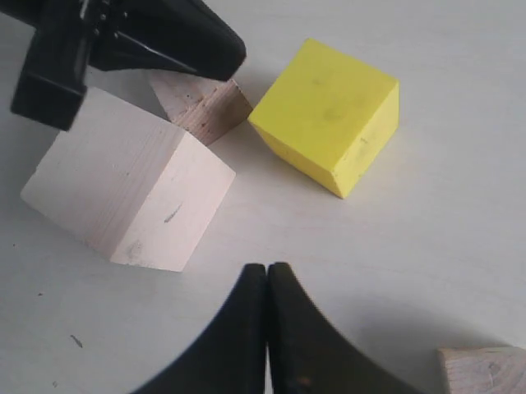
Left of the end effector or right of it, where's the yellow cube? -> Right, no doubt.
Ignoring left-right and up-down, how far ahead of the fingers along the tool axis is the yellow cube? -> Still 0.114 metres.
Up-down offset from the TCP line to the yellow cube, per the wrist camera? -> Approximately 0.030 metres up.
